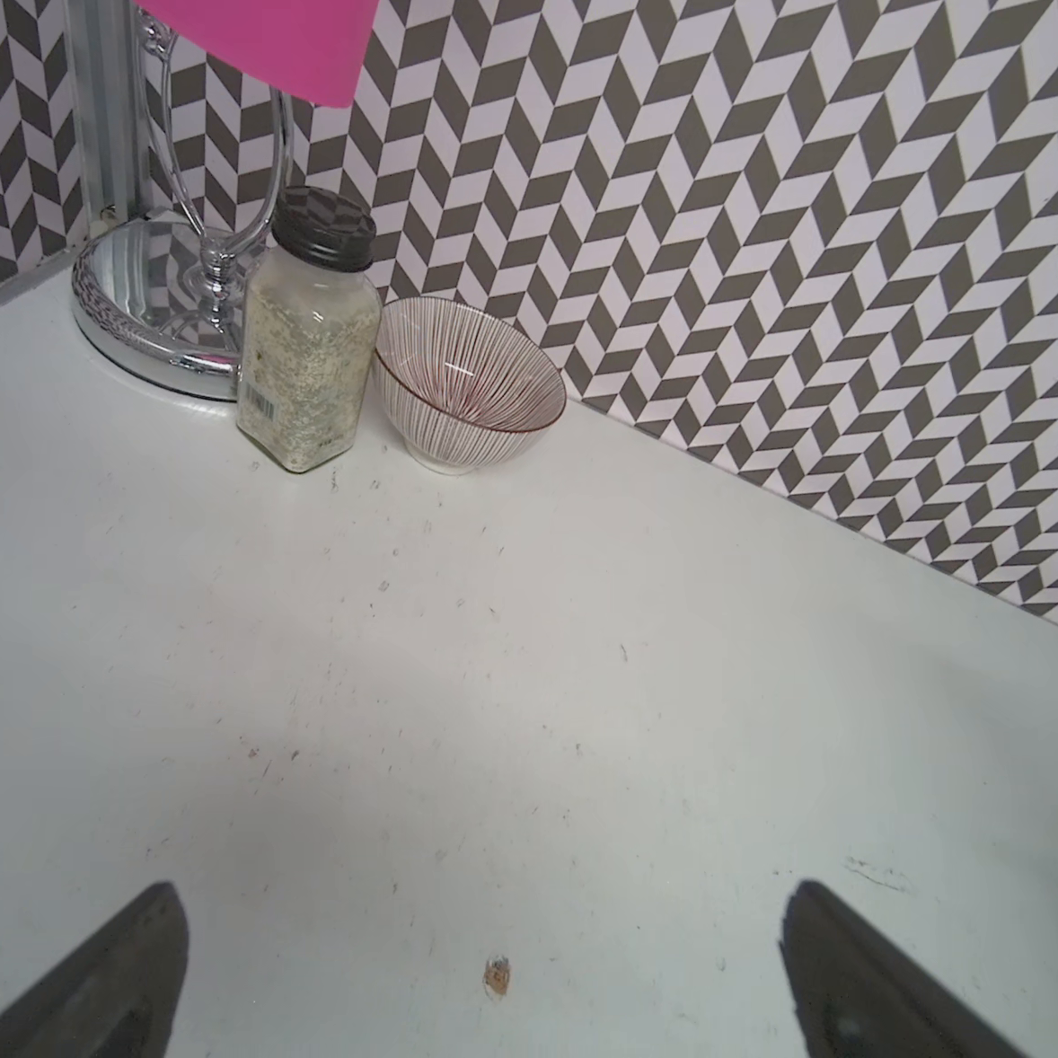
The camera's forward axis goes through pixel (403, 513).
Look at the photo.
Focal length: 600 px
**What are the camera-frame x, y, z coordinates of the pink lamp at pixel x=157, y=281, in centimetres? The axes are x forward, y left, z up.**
35.3, 18.4, 15.9

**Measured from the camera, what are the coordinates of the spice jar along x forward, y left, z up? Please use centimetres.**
25.9, 6.7, 10.8

